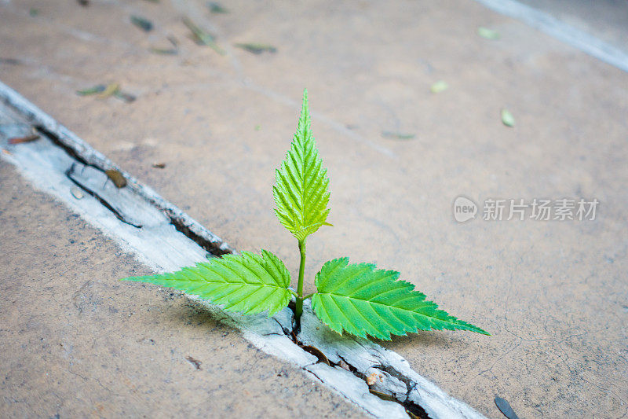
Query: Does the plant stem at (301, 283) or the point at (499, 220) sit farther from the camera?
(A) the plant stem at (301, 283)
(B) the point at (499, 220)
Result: B
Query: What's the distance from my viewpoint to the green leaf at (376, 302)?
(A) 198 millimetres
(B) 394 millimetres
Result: A
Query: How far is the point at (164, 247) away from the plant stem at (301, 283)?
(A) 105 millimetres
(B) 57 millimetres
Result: B
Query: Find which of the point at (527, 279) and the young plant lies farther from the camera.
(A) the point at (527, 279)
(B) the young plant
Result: A
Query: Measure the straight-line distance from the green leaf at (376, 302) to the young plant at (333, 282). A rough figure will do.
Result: 15 millimetres
